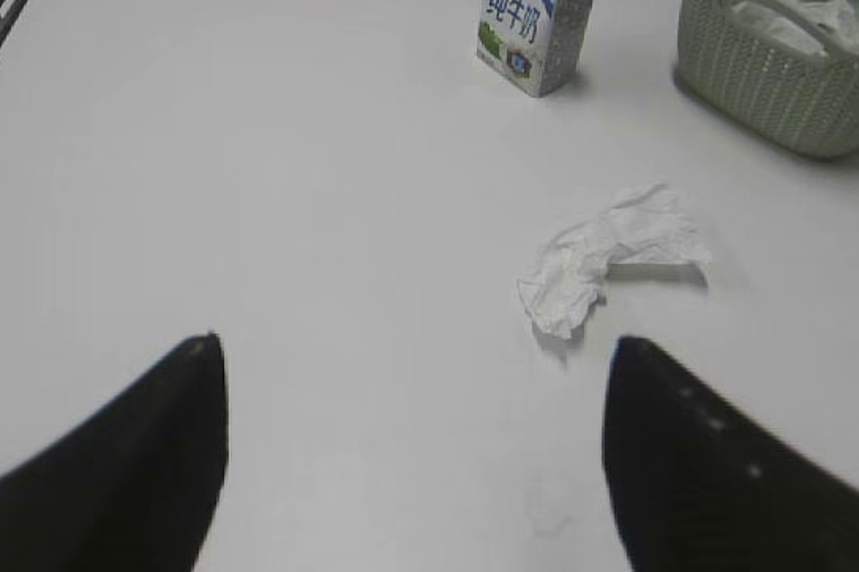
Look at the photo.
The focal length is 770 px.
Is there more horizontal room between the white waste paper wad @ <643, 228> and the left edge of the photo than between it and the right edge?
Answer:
Yes.
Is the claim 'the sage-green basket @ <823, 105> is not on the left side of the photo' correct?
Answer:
Yes.
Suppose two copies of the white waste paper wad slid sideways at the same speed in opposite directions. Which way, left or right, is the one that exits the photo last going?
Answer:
Left.
